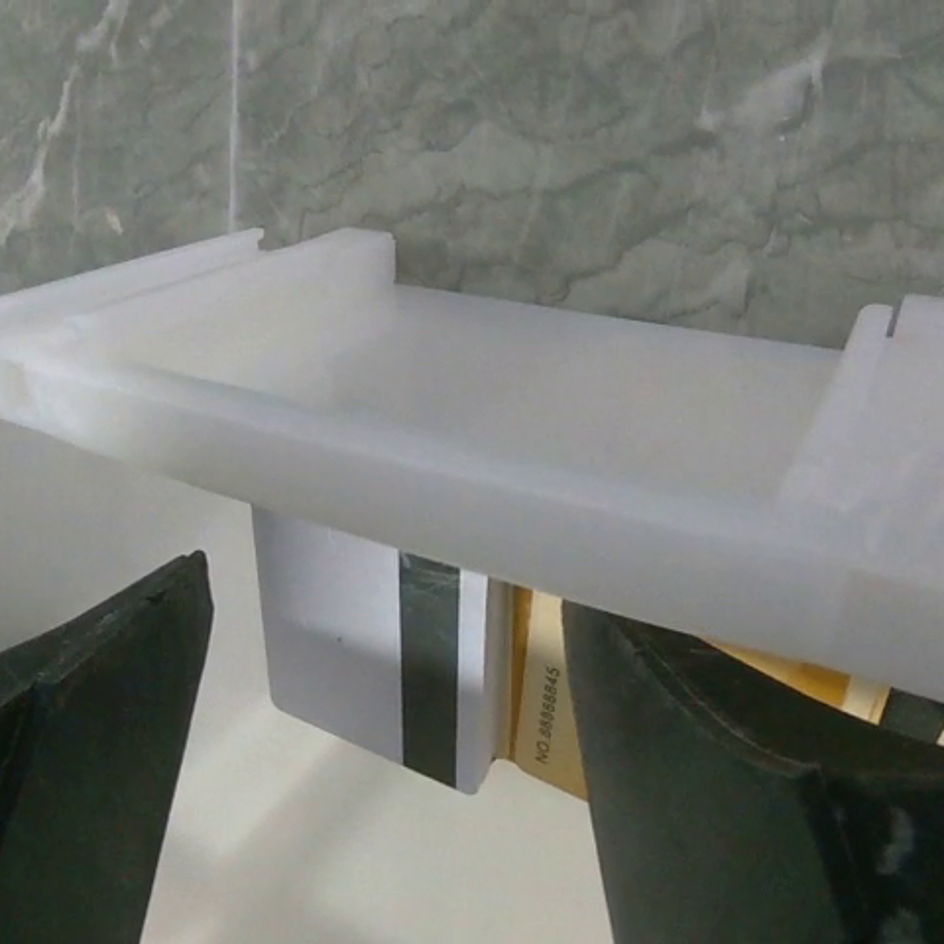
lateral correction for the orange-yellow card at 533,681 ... Right
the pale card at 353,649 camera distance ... 165 mm
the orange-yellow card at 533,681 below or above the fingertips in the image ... Below
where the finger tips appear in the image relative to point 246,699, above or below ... Above
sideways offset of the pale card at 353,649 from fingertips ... 6 mm left
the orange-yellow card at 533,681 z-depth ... 158 mm
